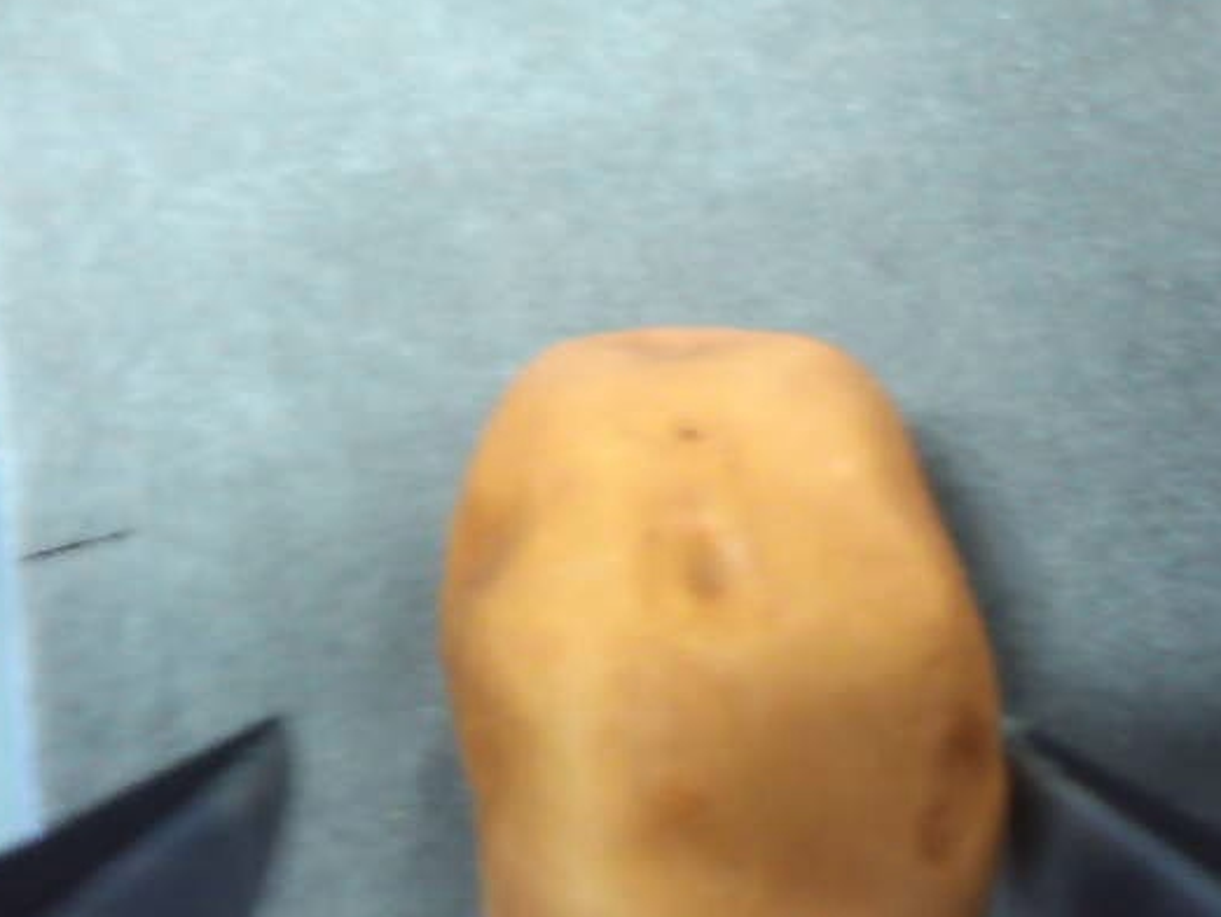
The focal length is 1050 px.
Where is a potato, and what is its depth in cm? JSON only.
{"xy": [719, 707], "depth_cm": 9.9}
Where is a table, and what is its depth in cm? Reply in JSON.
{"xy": [595, 169], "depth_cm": 18.6}
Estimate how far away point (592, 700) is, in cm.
10.1
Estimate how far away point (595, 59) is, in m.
0.19
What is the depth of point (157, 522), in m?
0.18
